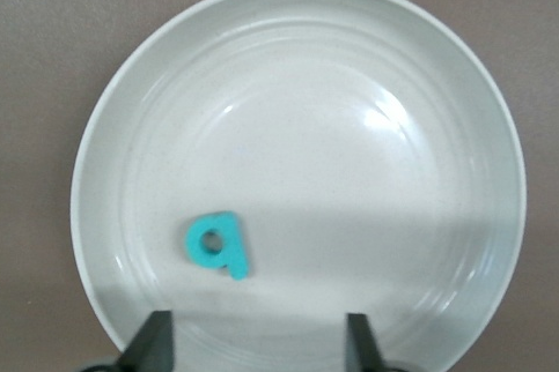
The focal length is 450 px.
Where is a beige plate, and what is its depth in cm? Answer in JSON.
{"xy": [382, 184], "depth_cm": 21.5}
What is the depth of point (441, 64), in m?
0.198
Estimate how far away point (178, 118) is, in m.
0.198
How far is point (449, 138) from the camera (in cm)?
21.1
